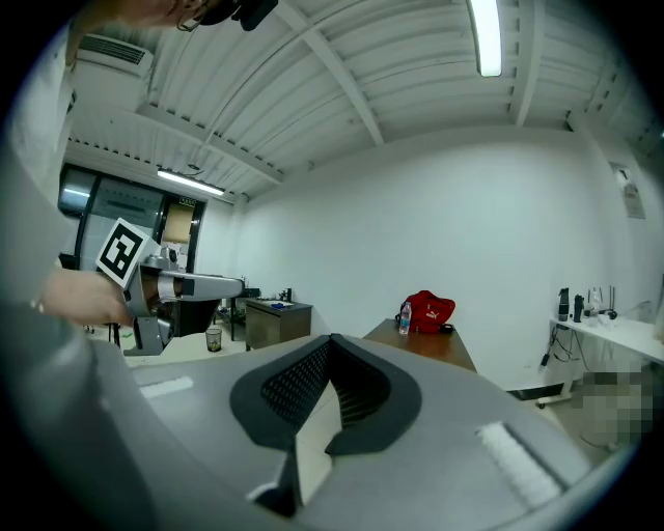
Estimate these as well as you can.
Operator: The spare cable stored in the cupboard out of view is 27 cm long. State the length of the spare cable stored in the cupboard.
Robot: The spare cable is 27 cm long.
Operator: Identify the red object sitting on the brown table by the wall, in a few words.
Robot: A red bag
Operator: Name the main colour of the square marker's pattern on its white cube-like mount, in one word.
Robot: Black
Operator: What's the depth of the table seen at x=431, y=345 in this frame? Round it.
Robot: around 0.7 meters
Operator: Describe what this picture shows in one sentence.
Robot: A wide-angle view from a gripper shows a white-walled room with tables along the walls, and a person at the left holding a device with a square black-and-white marker.
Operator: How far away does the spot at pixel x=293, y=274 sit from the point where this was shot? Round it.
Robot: around 2.1 meters
